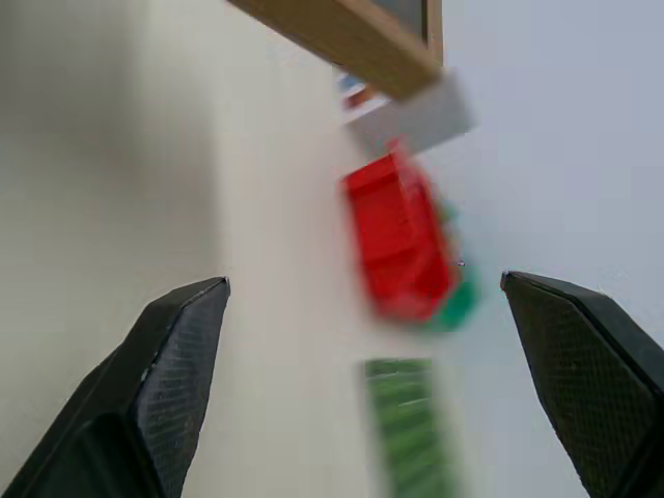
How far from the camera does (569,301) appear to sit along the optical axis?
74 mm

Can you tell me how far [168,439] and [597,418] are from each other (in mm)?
70

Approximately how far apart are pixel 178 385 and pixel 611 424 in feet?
0.231

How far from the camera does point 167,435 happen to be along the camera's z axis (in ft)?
0.214

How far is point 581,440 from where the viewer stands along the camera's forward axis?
7.1 centimetres

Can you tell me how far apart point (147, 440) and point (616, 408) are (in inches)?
2.79

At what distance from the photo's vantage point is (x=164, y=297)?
8.0 centimetres

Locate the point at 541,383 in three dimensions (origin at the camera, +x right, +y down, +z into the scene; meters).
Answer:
(0.045, 0.028, 0.085)

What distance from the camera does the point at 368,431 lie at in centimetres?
31.9

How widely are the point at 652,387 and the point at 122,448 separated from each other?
0.246ft

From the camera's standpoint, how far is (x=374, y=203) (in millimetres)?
420

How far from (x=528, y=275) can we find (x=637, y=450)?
0.043 m

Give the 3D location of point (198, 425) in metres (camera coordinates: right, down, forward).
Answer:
(-0.025, 0.035, 0.080)

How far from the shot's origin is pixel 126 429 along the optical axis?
0.056 m

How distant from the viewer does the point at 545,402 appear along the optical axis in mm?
83

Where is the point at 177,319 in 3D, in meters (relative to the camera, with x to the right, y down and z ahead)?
(-0.026, 0.012, 0.071)

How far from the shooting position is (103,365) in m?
0.063
